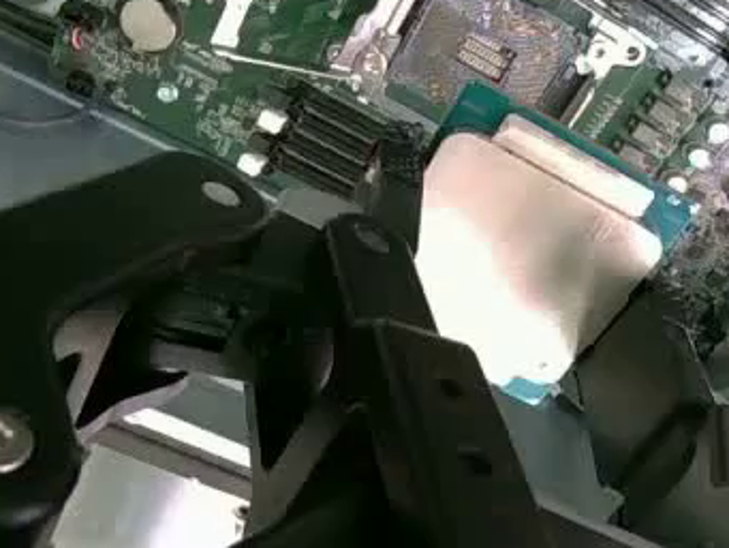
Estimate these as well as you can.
> Length of the straight line joining pixel (182, 48) and pixel (296, 260), in cm? Reply in plain English.
Straight-line distance, pixel (182, 48) to pixel (296, 260): 24.3cm.
> More than 4cm between the camera and pixel (687, 538)? (yes/no)
Yes
> depth from camera for pixel (302, 163)
Use cm. Reply in plain English.
Along the camera's viewing axis, pixel (302, 163) is 34.7cm out.
